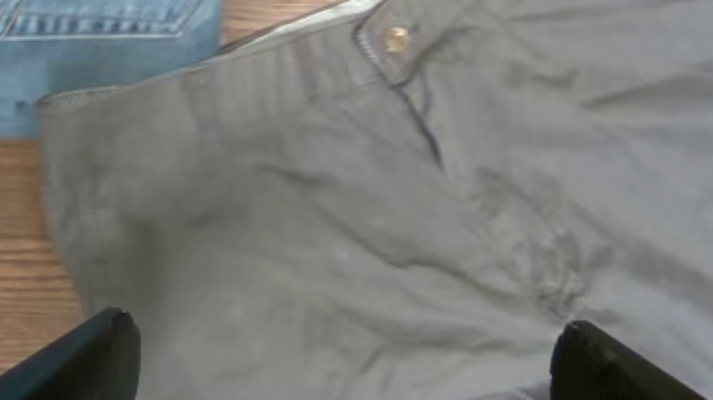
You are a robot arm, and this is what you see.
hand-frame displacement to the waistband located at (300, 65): 1.1 inches left / 1.9 inches down / 10.2 inches forward
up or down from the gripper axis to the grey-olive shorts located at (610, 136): down
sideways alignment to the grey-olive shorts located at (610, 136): 6.6 inches right
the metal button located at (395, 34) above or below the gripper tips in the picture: above
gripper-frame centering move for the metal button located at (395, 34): 1.1 inches right / 1.4 inches down
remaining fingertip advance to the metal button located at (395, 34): 10.9 inches
